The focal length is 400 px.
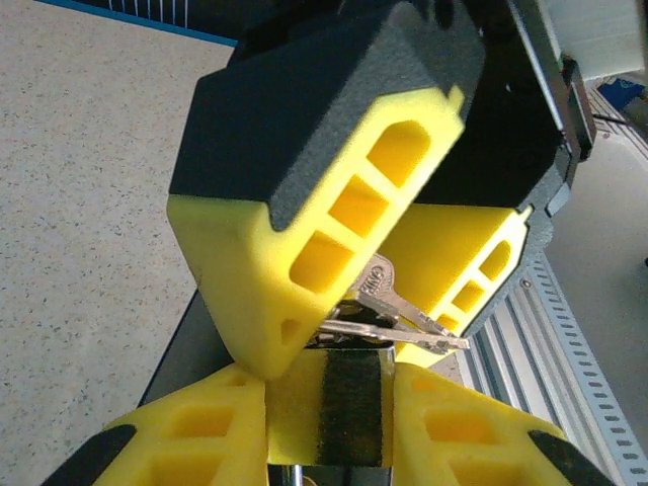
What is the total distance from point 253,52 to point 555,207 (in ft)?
0.287

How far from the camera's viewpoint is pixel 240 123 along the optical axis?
7.1cm

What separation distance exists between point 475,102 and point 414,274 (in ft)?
0.147

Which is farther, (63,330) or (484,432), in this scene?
(63,330)

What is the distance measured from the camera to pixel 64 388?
272 millimetres

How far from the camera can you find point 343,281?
0.235ft

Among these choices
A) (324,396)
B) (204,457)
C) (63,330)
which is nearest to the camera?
(204,457)

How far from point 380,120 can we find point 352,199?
1.6 centimetres

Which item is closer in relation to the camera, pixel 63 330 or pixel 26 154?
pixel 63 330

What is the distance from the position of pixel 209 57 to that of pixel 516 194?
1.951 ft

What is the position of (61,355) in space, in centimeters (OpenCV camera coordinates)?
(-19.1, 8.2, 28.4)

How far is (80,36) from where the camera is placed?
524 millimetres

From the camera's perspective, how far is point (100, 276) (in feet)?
1.079

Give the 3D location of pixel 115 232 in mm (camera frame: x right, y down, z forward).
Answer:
(-190, -9, 358)

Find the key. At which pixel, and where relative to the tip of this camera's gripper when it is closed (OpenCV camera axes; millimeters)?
(378,284), offset (11, -25, -2)

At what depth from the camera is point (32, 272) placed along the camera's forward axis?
1.032 feet

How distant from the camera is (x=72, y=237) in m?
0.343

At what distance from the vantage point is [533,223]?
0.329 feet
